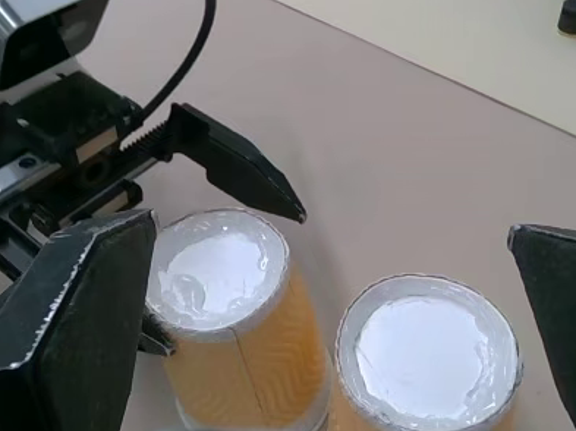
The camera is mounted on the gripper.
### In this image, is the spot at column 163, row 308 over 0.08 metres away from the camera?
yep

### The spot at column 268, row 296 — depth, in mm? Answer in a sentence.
From the viewpoint of this photo, the spot at column 268, row 296 is 185 millimetres away.

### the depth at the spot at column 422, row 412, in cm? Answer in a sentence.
The z-distance from the camera to the spot at column 422, row 412 is 15.1 centimetres.

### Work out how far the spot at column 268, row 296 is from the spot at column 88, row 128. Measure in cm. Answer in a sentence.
The Euclidean distance from the spot at column 268, row 296 to the spot at column 88, row 128 measures 9.9 centimetres.

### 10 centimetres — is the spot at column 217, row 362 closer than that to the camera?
nope

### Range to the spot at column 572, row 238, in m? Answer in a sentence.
The spot at column 572, row 238 is at a depth of 0.085 metres.

